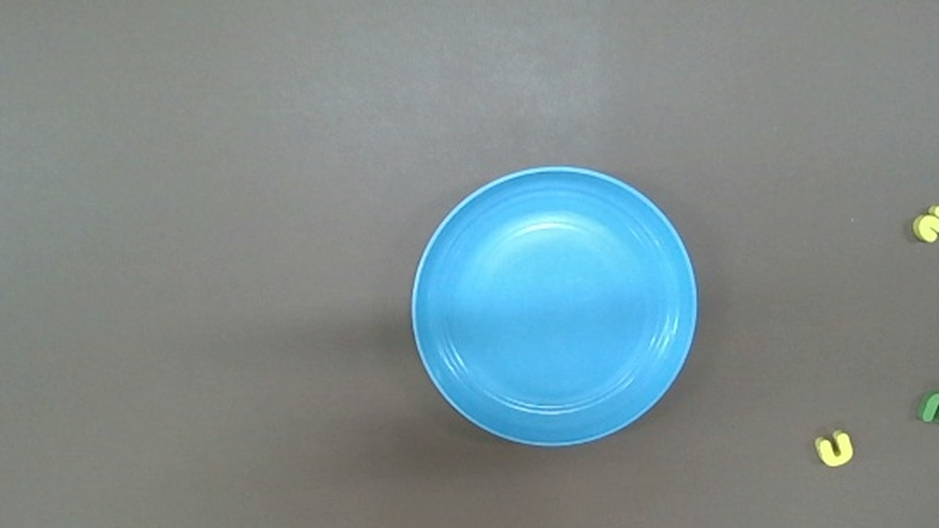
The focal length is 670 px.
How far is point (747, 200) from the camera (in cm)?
47.1
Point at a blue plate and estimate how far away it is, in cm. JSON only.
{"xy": [556, 282], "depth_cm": 47.6}
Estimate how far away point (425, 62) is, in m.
0.45
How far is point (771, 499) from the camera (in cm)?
51.8
